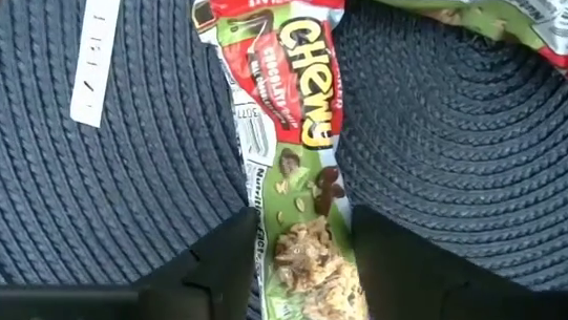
> what is distance of point (275, 97) to the camera
Looks like 4.0 inches.
> Work out how far point (80, 185) is from the camera's viewpoint.
Roughly 4.4 inches from the viewpoint.
> camera to the green-and-red bar @ (298, 213) distance pls
Around 4.1 inches.
> In this image, which is closer: point (20, 136) or point (426, 284)?
That would be point (426, 284).
